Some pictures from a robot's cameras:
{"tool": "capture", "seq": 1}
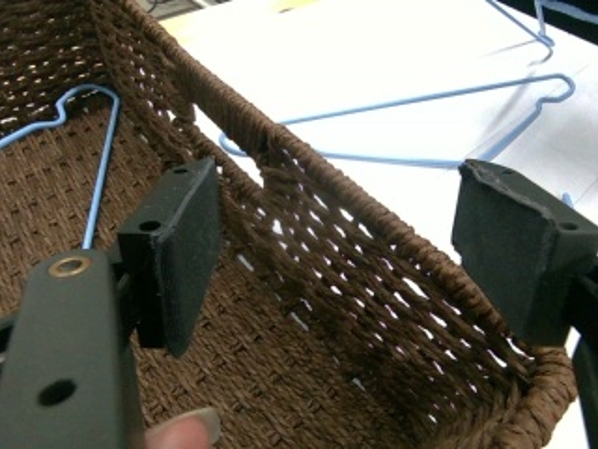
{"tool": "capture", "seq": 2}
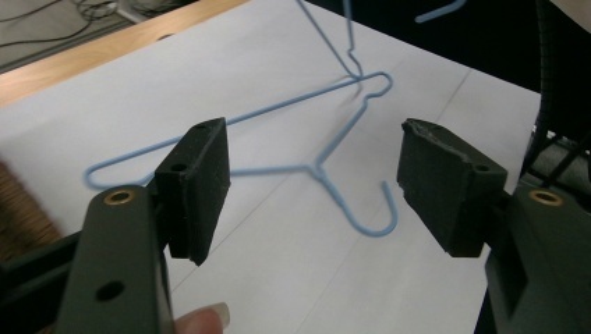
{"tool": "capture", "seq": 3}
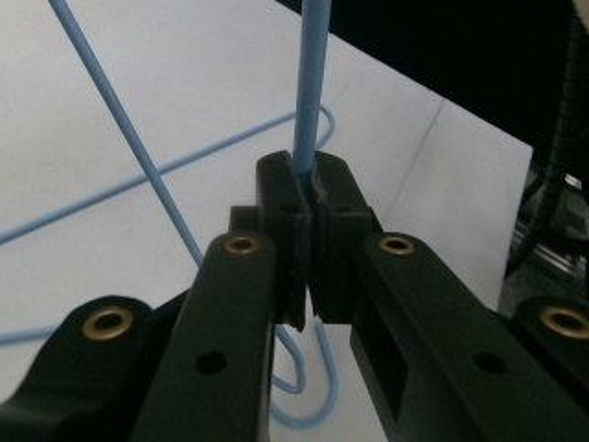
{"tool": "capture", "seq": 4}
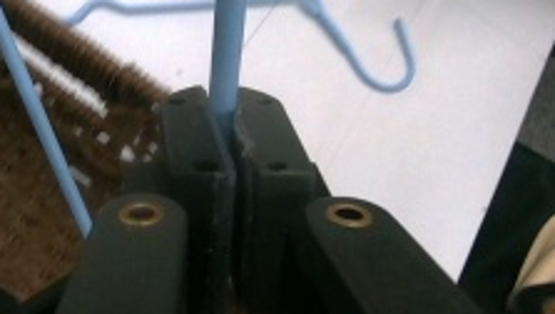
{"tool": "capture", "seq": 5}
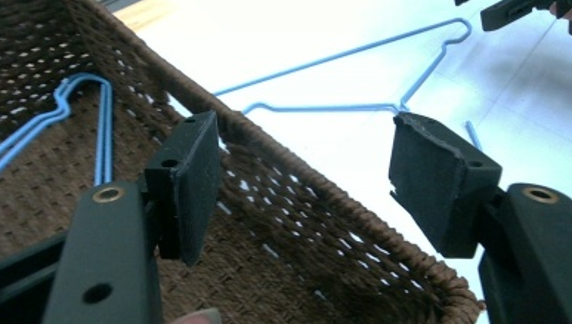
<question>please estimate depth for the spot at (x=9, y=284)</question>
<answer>6.3 cm</answer>
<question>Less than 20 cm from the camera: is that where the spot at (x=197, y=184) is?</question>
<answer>Yes</answer>
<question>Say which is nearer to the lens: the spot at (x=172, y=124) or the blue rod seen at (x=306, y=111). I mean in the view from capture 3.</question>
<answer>The blue rod seen at (x=306, y=111)</answer>
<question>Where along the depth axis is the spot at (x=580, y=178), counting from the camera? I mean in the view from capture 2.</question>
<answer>120.4 cm</answer>
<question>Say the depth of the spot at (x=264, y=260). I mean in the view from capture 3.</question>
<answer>7.6 cm</answer>
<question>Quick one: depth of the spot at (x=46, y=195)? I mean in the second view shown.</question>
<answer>26.8 cm</answer>
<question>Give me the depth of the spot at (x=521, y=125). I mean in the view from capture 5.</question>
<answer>34.6 cm</answer>
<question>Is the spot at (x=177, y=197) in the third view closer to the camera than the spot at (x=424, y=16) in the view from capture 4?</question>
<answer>Yes</answer>
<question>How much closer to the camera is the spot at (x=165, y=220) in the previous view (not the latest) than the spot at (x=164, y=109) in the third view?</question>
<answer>24.4 cm</answer>
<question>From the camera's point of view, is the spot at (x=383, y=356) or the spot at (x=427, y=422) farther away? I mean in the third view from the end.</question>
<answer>The spot at (x=383, y=356)</answer>
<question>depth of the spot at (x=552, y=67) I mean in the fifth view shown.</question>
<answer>40.4 cm</answer>
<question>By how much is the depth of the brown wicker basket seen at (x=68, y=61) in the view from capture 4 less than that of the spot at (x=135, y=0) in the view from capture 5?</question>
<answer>28.8 cm</answer>
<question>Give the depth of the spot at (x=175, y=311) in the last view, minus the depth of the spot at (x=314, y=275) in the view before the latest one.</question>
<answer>14.6 cm</answer>
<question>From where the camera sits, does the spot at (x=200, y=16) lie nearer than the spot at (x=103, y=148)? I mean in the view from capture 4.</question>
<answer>No</answer>
